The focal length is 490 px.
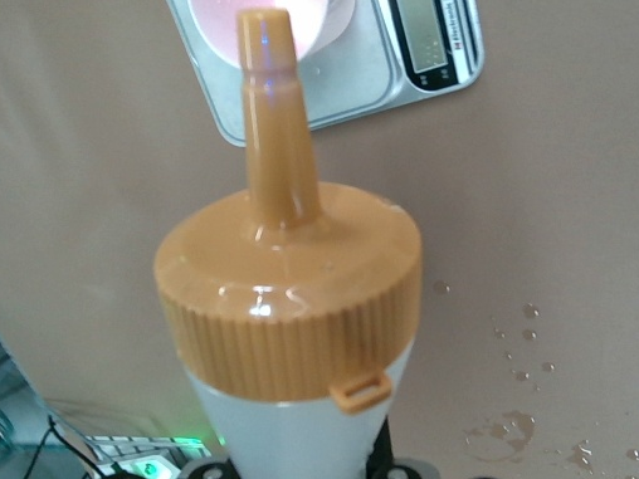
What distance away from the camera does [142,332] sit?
580mm

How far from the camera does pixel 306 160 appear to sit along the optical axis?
90mm

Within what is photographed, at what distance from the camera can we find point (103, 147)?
1.584 ft

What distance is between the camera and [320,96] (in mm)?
342

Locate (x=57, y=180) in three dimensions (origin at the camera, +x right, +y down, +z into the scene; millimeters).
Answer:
(-271, -61, 525)

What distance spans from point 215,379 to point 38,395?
77.9cm

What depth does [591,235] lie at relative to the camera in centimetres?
34.3

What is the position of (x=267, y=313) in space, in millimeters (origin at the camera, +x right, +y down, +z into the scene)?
(-8, 12, 79)

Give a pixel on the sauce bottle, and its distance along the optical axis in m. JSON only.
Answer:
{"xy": [289, 298], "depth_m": 0.080}

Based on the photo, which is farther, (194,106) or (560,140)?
(194,106)

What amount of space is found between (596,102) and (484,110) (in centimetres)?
7.2

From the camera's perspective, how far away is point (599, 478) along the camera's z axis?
0.425 metres

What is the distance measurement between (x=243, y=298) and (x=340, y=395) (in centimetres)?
2.4

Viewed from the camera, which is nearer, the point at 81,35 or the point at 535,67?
the point at 535,67

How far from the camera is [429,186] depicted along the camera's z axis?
14.81 inches

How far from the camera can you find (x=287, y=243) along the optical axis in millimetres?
92

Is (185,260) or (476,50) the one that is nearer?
(185,260)
